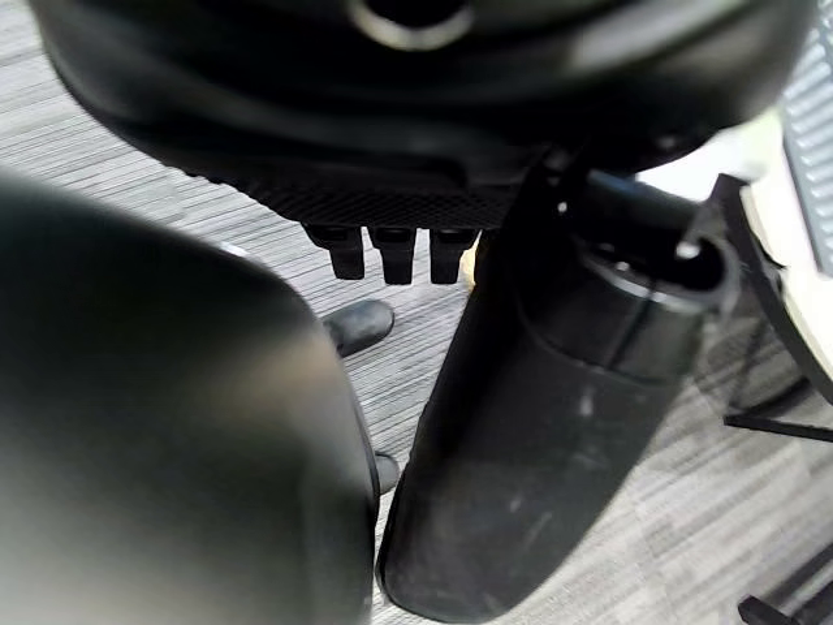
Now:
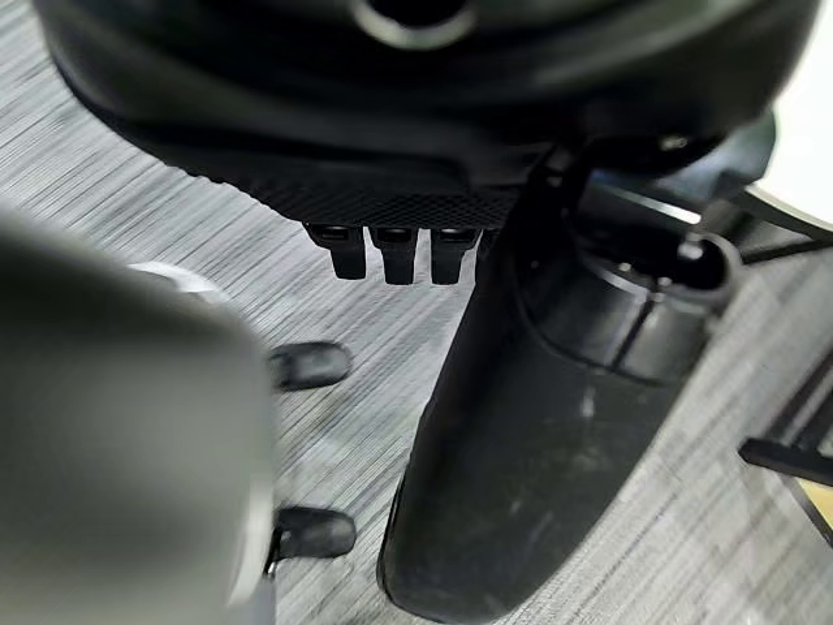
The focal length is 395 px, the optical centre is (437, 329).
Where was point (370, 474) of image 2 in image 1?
hidden
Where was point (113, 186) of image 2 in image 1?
hidden
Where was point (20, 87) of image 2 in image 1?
hidden
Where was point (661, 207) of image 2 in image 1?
moved
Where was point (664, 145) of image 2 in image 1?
on the gripper
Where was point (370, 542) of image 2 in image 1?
hidden
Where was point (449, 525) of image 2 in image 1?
on the gripper
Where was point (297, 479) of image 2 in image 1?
hidden
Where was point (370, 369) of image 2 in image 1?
hidden
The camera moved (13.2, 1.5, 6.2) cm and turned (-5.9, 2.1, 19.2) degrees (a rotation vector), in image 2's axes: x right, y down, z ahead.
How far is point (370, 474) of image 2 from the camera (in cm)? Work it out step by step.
In image 1: hidden, so can't triangulate
Depth by eye ≈ 59.1 cm
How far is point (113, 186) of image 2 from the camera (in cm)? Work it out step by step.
In image 1: hidden, so can't triangulate
Depth by eye ≈ 55.3 cm
